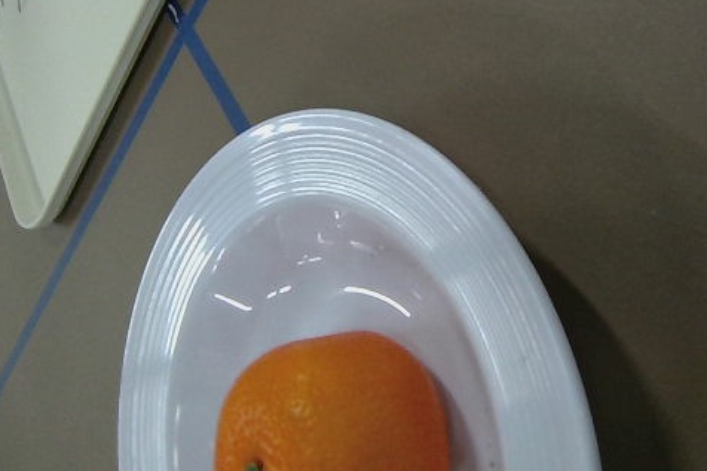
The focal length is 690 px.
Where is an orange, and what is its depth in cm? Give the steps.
Position in the image: (333, 422)
Opposite edges: (220, 419), (444, 419)
Apparent size = 444 - 220 = 224 px
Physical size ≈ 6.5 cm
Distance = focal length · physical size / apparent size = 690 · 6.5 / 224 = 20.0 cm
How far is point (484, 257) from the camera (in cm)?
18.4
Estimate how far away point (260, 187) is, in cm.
25.2
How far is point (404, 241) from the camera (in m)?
0.21
